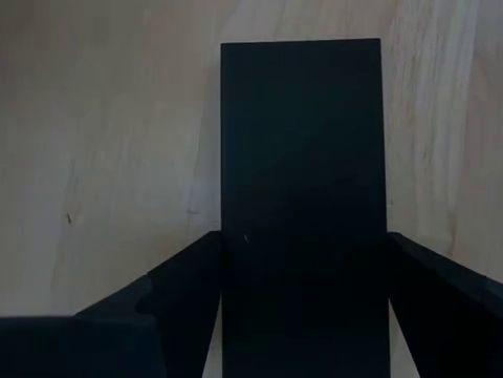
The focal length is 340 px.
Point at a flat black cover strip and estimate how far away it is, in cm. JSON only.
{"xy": [300, 138], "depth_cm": 9.5}
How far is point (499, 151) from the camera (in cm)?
9.6
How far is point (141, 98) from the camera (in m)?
0.10
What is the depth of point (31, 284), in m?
0.10
